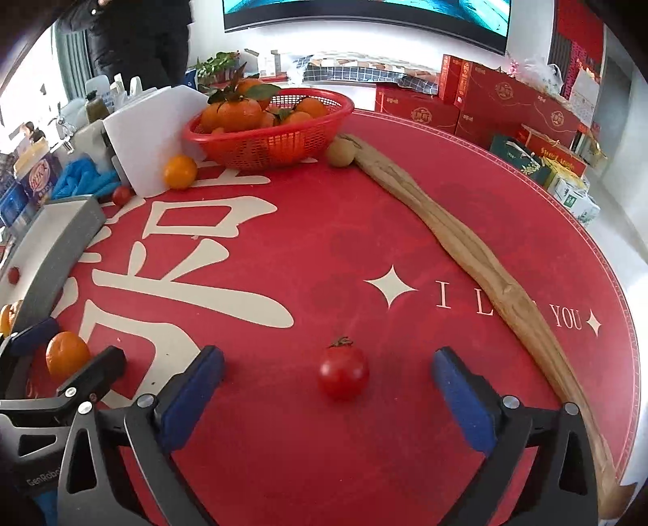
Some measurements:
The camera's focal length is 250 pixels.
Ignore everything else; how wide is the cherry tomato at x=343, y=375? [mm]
Looks like 22 millimeters.
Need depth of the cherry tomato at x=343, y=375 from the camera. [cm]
Looks like 9.2 centimeters.
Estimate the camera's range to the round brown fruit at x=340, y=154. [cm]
19.5 centimeters or so.
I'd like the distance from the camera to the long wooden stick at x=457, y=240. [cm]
The depth is 14.6 centimeters.
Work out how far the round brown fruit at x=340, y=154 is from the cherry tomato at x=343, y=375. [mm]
About 176 millimeters.
